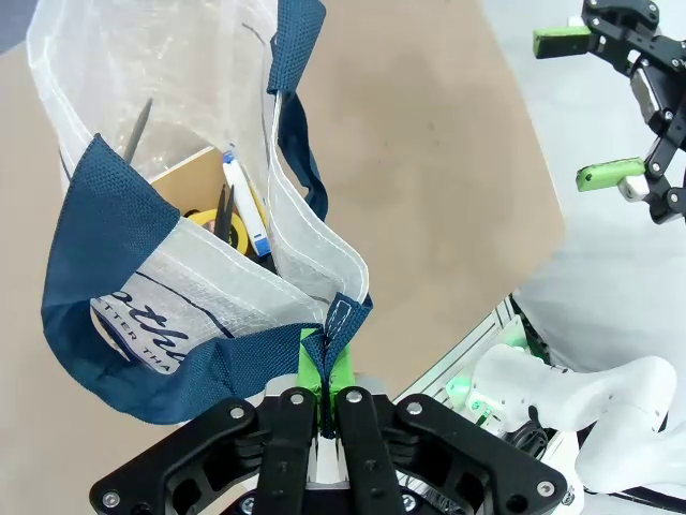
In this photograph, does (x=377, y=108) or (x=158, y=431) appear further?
(x=377, y=108)

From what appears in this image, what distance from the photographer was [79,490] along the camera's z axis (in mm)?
315

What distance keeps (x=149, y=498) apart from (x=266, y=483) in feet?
0.091

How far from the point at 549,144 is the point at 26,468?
3.504 ft

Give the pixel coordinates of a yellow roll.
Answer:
[240,233]

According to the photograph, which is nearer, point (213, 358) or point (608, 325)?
point (213, 358)

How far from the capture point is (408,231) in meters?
0.495

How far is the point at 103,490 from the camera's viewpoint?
0.230 ft

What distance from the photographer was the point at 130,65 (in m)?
0.324

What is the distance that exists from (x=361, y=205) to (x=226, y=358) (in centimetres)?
32.6

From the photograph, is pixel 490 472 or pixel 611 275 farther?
pixel 611 275

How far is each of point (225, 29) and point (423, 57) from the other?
0.971 ft

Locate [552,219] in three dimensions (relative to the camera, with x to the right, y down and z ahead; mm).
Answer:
(416, -88, 660)

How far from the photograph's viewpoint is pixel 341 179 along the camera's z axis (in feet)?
1.470

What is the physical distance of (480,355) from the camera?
83.6cm

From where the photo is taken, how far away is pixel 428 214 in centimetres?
51.0

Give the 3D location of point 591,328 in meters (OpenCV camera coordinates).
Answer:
(0.775, 0.190, 0.989)

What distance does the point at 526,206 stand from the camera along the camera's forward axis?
61.9cm
